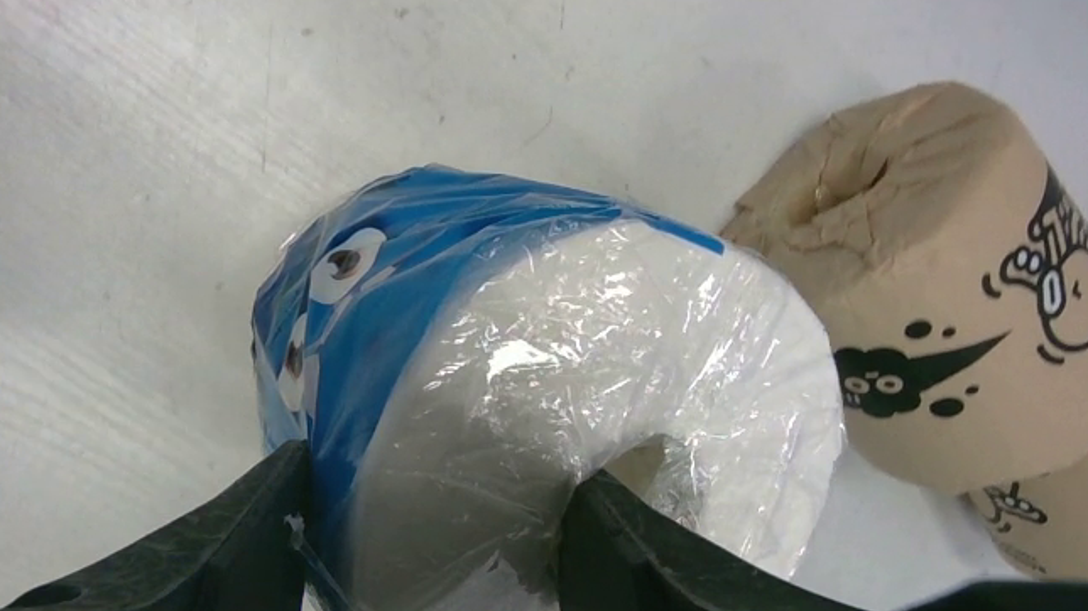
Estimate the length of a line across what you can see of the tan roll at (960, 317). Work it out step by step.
Actual span ≈ 15.1 cm
Endpoints: (834, 114), (1055, 470)
Span in the image = √((1055 − 834)² + (470 − 114)²) = 419 px
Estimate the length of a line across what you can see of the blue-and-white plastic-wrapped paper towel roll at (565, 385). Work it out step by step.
Actual span ≈ 9.2 cm
Endpoints: (316, 589), (733, 249)
Span in the image = √((733 − 316)² + (589 − 249)²) = 538 px
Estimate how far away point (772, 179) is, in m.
0.295
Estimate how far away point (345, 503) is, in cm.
11.5
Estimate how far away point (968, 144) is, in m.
0.222
